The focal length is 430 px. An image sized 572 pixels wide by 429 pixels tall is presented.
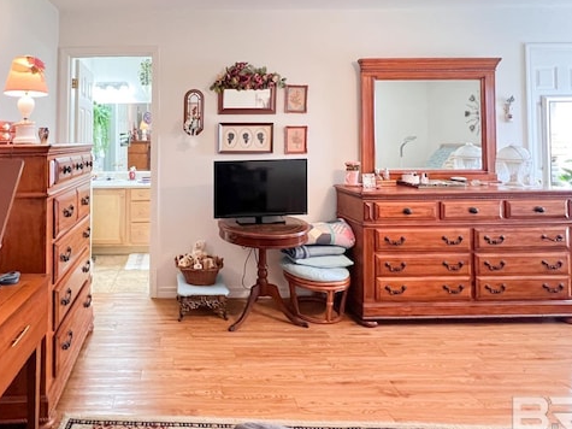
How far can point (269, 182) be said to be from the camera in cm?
349

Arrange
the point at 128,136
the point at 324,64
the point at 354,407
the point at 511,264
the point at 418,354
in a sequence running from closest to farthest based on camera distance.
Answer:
the point at 354,407 → the point at 418,354 → the point at 511,264 → the point at 324,64 → the point at 128,136

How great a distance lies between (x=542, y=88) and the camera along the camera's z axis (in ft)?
13.0

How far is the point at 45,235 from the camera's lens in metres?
1.90

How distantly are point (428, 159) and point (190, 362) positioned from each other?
2674mm

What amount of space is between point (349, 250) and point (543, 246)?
1.49 metres

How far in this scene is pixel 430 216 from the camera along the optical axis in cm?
325

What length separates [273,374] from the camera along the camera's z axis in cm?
244

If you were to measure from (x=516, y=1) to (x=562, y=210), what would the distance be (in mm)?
1900

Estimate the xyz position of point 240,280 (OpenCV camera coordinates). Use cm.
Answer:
(-42, 60, 389)

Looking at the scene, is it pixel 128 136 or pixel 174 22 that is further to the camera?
pixel 128 136

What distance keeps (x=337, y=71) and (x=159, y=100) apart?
161cm

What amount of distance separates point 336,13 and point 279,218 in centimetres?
191

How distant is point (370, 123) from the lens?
3.82m

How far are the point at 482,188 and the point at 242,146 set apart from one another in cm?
205

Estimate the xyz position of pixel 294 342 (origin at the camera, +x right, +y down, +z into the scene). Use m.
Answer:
(0.06, 0.87, 2.89)

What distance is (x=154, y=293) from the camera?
3.87 meters

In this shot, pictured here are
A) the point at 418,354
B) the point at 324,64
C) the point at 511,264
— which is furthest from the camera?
the point at 324,64

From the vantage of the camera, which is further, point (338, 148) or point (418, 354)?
point (338, 148)

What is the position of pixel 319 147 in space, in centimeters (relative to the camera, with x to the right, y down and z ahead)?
(31, -61, 389)

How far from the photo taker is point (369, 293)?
323cm

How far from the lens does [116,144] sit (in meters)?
6.43

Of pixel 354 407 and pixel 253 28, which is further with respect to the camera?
pixel 253 28
